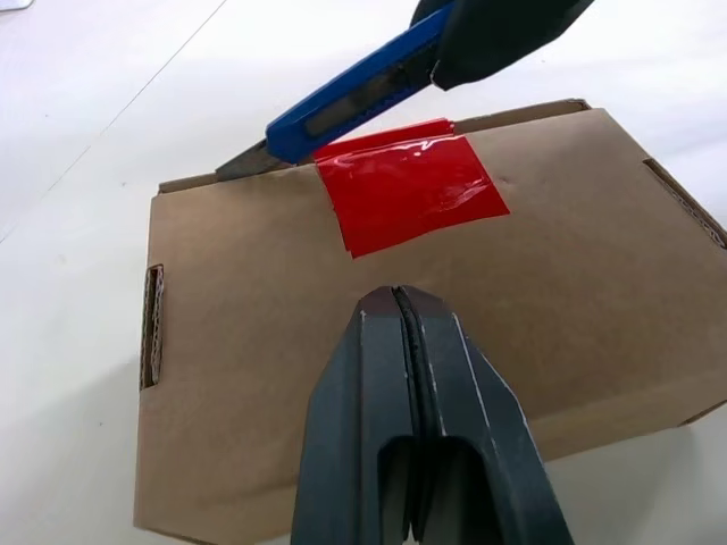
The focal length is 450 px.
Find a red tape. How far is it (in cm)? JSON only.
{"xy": [400, 184], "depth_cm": 14.2}
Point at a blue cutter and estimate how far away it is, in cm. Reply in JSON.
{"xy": [394, 73], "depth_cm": 13.0}
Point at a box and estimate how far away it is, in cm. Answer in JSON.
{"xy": [588, 292], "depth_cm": 10.9}
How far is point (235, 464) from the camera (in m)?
0.09
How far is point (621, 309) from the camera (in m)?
0.11
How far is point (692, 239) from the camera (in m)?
0.12
